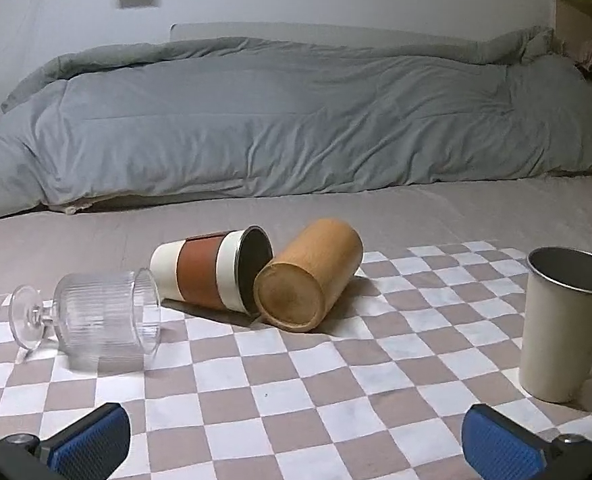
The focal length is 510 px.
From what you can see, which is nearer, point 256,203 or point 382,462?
point 382,462

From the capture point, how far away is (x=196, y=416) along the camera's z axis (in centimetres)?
32.9

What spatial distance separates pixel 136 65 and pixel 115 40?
148 mm

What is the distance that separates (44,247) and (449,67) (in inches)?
47.17

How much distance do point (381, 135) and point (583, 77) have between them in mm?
890

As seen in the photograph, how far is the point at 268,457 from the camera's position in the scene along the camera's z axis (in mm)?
294

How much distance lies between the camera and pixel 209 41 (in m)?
1.303

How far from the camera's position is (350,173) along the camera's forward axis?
116.0 cm

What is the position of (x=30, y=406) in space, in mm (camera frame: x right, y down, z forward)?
(-202, 121, 327)

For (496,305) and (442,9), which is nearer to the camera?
(496,305)

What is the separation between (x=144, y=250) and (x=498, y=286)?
21.67 inches

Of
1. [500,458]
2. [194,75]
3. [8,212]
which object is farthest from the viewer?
[194,75]

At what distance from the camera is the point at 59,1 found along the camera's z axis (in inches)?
47.11

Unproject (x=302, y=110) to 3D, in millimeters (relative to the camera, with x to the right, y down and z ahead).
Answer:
(14, -309, 1171)

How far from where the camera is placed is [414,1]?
1477 mm

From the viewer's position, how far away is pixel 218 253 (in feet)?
1.438

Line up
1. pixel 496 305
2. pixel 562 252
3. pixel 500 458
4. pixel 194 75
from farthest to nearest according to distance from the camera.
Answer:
pixel 194 75 > pixel 496 305 > pixel 562 252 > pixel 500 458

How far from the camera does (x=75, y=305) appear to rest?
36.7cm

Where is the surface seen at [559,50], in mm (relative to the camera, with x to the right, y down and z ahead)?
(964, -724, 1588)

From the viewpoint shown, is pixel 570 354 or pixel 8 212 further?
pixel 8 212

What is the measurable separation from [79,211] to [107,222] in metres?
0.111

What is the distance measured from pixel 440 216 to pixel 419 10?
2.864 feet

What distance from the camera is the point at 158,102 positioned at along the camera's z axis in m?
1.095
